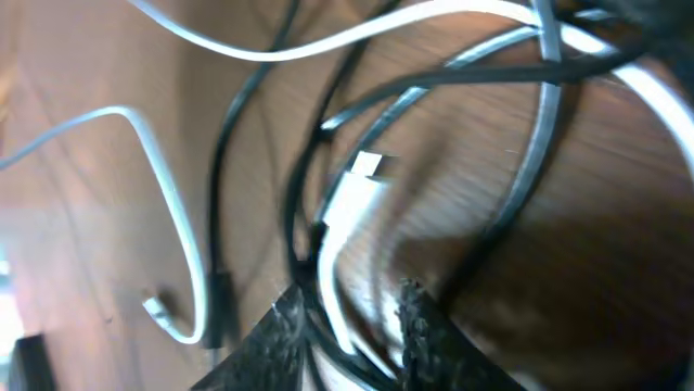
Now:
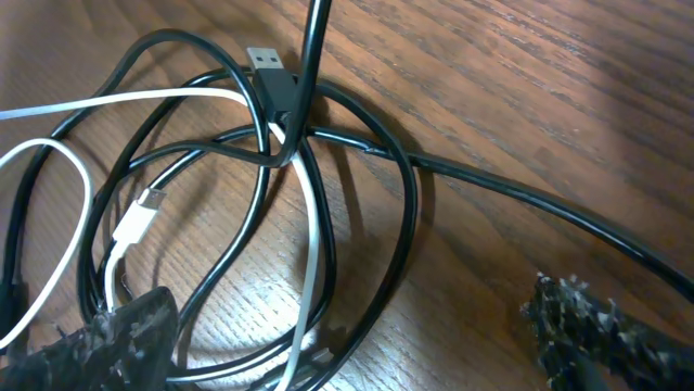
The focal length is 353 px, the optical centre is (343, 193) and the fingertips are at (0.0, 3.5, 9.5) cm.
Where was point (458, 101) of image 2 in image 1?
out of view
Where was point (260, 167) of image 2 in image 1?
[543, 88]
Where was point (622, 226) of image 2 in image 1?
out of view
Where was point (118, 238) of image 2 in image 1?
[329, 224]
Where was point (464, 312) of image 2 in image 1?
out of view
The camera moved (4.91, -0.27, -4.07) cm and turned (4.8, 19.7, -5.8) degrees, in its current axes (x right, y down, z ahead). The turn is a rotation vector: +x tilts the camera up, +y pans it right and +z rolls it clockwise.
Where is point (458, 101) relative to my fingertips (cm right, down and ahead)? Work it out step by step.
Same point in image 1: out of view, so can't triangulate
Estimated depth ~ 12.5 cm
Right of the camera = (x - centre x) * depth / focal length = (458 - 343) * 12.5 / 353 = 4.1 cm
Down from the camera = (y - centre y) * depth / focal length = (101 - 193) * 12.5 / 353 = -3.3 cm
Offset = (right, down, depth) - fingertips = (4.1, -3.3, 12.5) - (0.0, 3.5, 9.5) = (4.1, -6.8, 3.0) cm
If I closed now, would that point be between the fingertips? no
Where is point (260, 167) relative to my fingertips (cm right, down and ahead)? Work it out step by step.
Same point in image 1: (543, 88)
Lens distortion: small
Corrected for the turn = (543, 88) rotated by (-4.8, -19.7, 5.8) degrees = (409, 142)
Shift in x = 409 - 260 = 149 px
Pixels from centre = 409 - 343 = 66 px
Depth = (focal length * move right - pixels from centre * move ahead) / shift = (353 * 4.91 - 66 * (-4.07)) / 149 = (1733.23 - (-268.62)) / 149 = 2001.85 / 149 = 13.4 cm
Right of the camera = (x - centre x) * depth / focal length = (260 - 343) * 13.4 / 353 = -3.2 cm
Down from the camera = (y - centre y) * depth / focal length = (167 - 193) * 13.4 / 353 = -1.0 cm
Offset = (right, down, depth) - fingertips = (-3.2, -1.0, 13.4) - (0.0, 3.5, 9.5) = (-3.2, -4.5, 3.9) cm
If I closed now, would that point be between the fingertips? no
